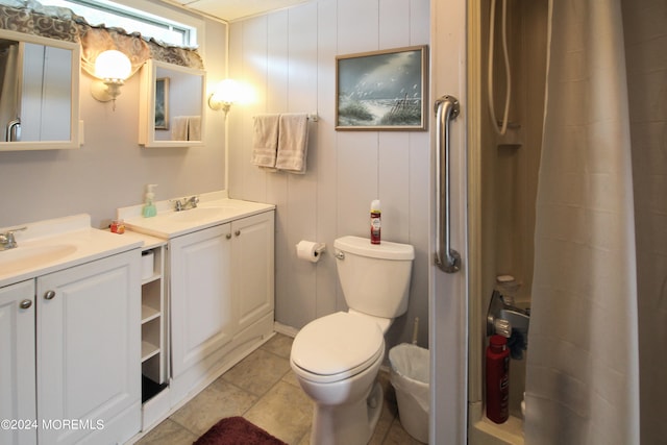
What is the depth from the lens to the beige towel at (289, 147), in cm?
228.9
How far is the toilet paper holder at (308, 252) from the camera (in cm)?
232.4
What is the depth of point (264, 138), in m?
2.400
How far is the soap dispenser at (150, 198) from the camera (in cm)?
217.0
